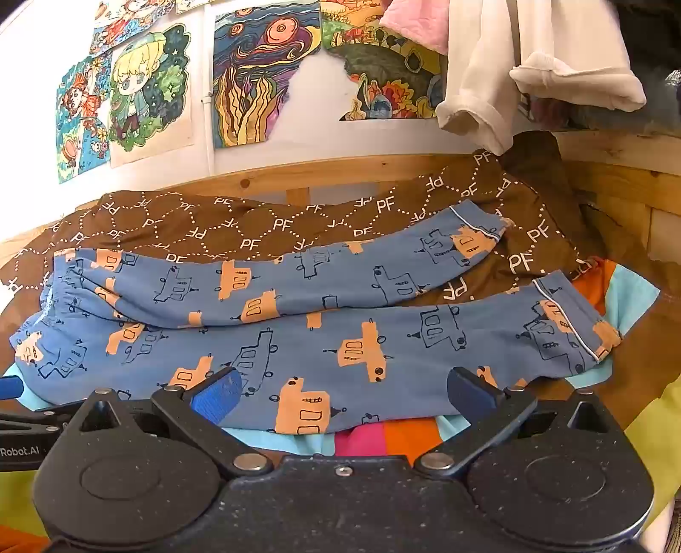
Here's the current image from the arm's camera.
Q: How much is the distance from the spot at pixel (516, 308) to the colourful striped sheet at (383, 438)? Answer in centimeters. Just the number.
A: 17.8
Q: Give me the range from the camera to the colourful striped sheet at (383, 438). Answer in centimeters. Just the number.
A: 19.9
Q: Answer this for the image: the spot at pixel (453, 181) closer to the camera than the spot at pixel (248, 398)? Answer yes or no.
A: No
